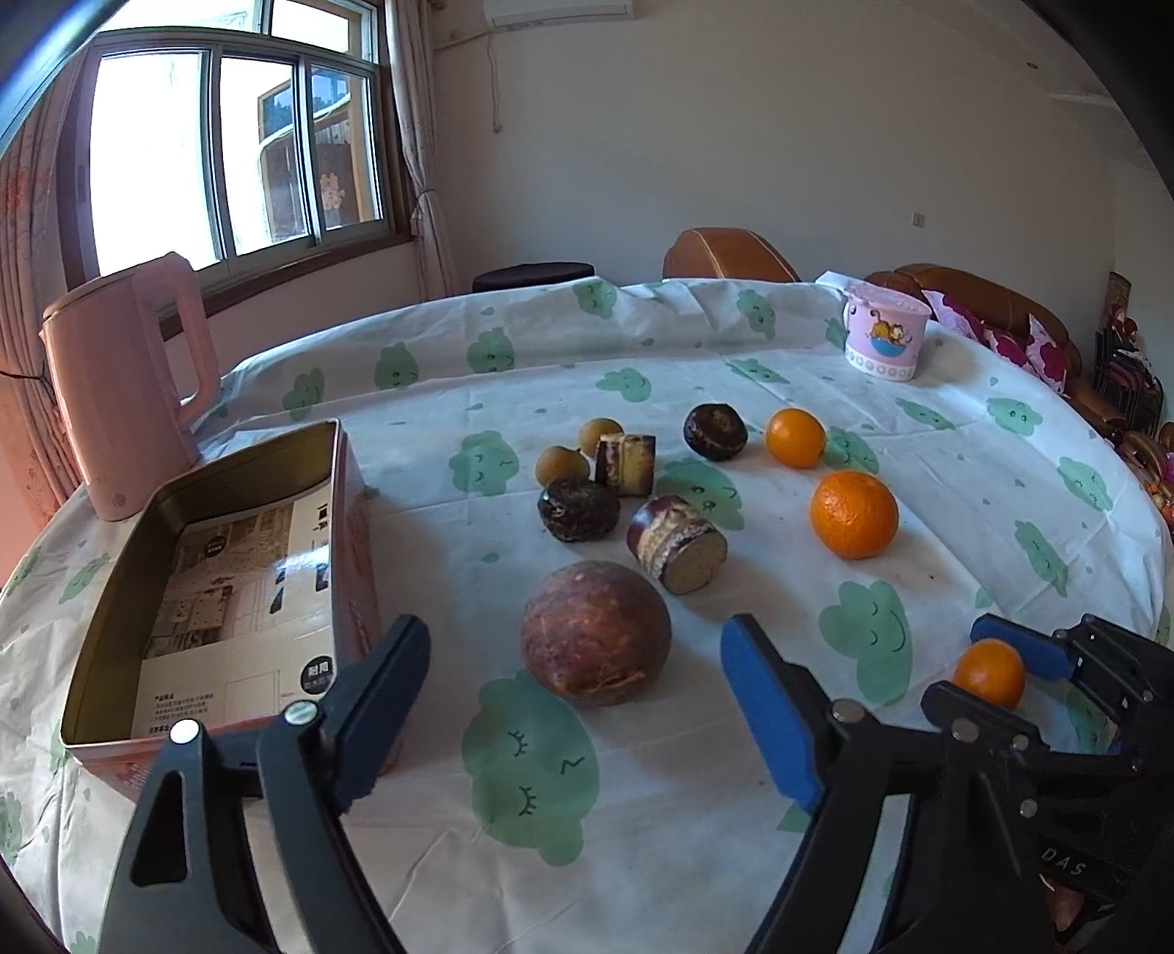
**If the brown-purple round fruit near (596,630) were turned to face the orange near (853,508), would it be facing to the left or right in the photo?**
Right.

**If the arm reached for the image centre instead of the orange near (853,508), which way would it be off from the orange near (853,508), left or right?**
Left.

